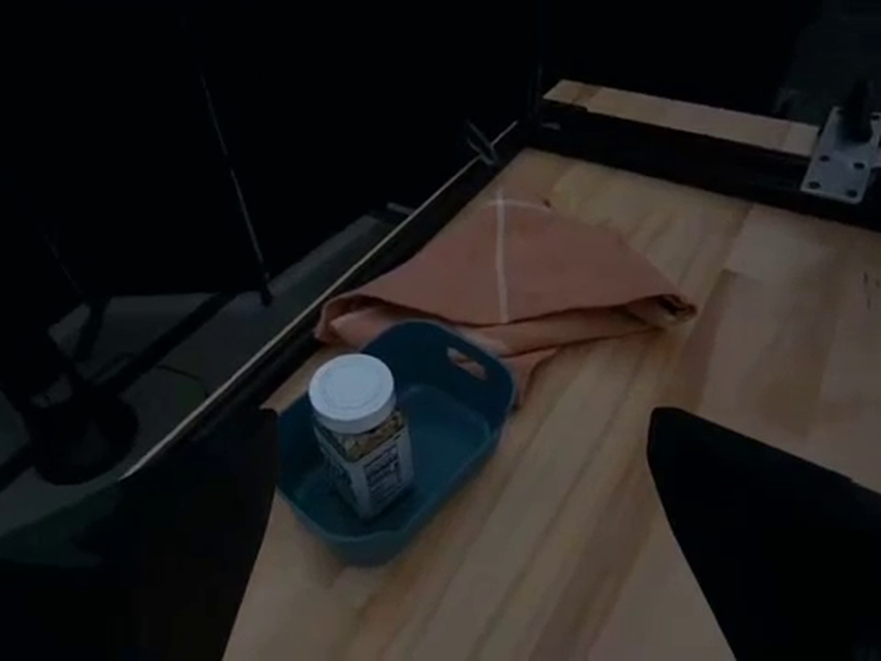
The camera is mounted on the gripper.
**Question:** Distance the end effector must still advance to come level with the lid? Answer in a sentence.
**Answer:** Projected onto the approach axis, the distance from the fingertips to the lid comes to 19.0 centimeters.

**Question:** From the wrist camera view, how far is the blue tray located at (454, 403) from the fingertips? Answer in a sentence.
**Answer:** The distance separating the blue tray from the fingertips is 32.2 centimeters.

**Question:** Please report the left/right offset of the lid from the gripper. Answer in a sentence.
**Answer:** Lining my fingers up with the lid takes a sideways move of 4.4 centimeters to the left.

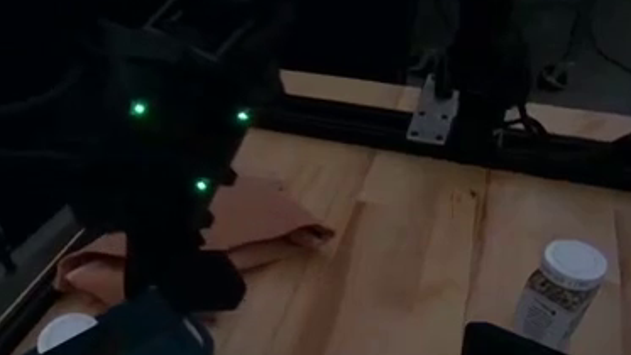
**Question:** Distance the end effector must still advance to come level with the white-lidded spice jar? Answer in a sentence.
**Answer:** Projected onto the approach axis, the distance from the fingertips to the white-lidded spice jar comes to 28.8 centimeters.

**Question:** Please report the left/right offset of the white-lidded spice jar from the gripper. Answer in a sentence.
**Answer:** Lining my fingers up with the white-lidded spice jar takes a sideways move of 23.2 centimeters to the right.

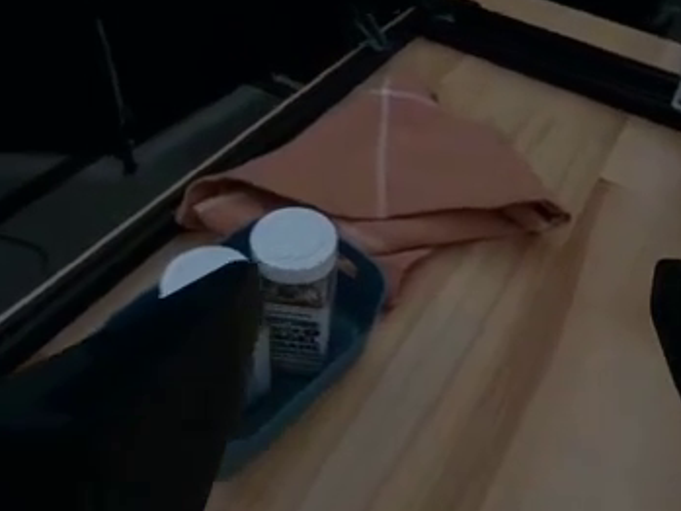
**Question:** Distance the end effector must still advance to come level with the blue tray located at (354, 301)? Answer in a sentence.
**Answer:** Projected onto the approach axis, the distance from the fingertips to the blue tray comes to 25.9 centimeters.

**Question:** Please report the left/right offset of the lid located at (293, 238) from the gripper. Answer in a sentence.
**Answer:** Lining my fingers up with the lid located at (293, 238) takes a sideways move of 6.9 centimeters to the left.

